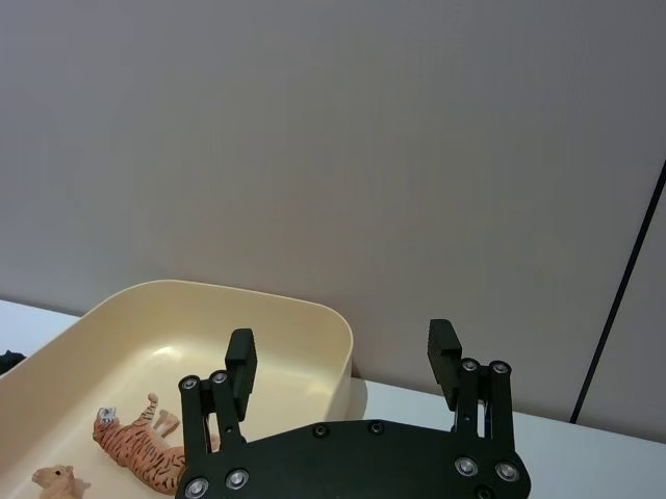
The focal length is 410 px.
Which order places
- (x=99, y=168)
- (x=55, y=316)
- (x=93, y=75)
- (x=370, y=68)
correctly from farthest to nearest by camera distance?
(x=55, y=316), (x=99, y=168), (x=93, y=75), (x=370, y=68)

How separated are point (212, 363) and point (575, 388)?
334mm

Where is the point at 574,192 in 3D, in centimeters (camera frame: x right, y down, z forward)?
(15.7, -3.7, 26.5)

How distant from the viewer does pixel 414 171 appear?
0.292 metres

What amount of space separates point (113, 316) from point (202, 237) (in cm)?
11.7

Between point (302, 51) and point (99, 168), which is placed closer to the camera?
point (302, 51)

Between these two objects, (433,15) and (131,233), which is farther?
(131,233)

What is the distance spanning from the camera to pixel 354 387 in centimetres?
39.6

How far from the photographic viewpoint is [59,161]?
0.396 meters

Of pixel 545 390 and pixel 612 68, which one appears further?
pixel 545 390

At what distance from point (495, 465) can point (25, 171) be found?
0.498 m

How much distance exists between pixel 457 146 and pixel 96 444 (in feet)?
1.231

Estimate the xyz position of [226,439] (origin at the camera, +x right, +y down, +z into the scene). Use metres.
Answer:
(-0.033, 0.058, 0.124)

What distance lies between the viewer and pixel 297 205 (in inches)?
13.26

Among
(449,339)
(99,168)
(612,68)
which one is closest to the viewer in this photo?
(449,339)

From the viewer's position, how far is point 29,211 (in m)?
0.446

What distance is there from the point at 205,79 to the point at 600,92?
26.6cm

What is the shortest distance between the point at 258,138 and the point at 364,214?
0.102m

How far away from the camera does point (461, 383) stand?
0.480 feet

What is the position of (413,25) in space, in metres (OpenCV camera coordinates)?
(0.048, -0.138, 0.249)

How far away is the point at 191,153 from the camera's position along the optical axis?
344 millimetres

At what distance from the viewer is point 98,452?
1.103 feet

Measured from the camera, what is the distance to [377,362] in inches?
15.48
